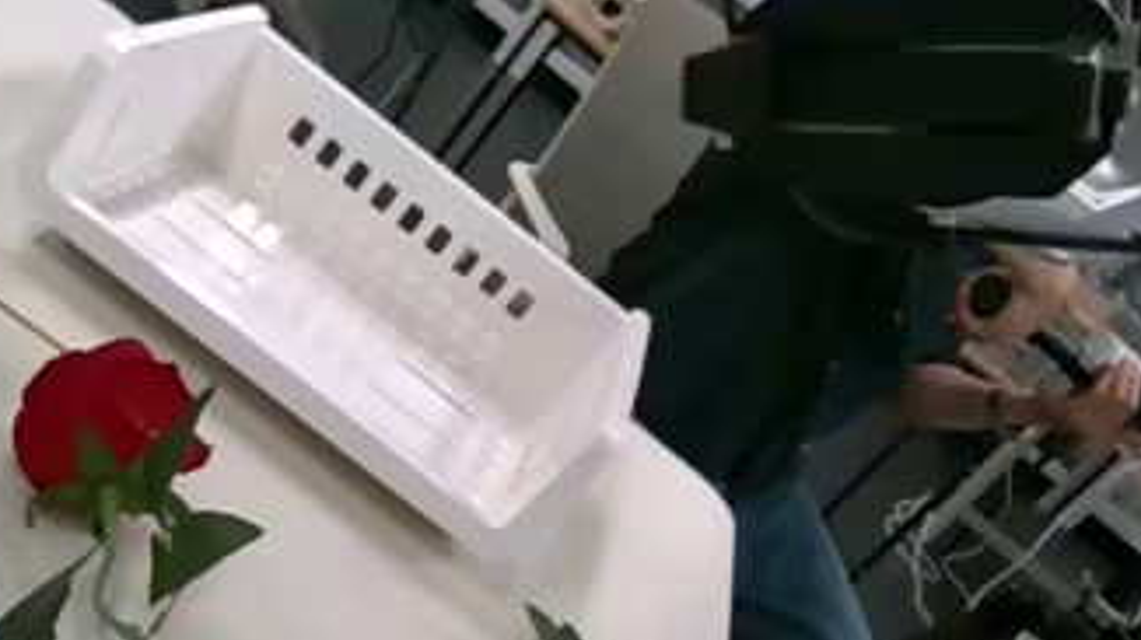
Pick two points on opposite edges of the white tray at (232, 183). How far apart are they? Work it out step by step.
True size ~ 36.2 cm
Opposite edges: (88, 64), (593, 470)
Size in the image = sqrt((593 - 88)**2 + (470 - 64)**2) = 648 px
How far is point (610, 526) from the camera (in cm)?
99.1
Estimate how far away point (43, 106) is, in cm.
93.3
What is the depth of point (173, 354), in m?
0.791
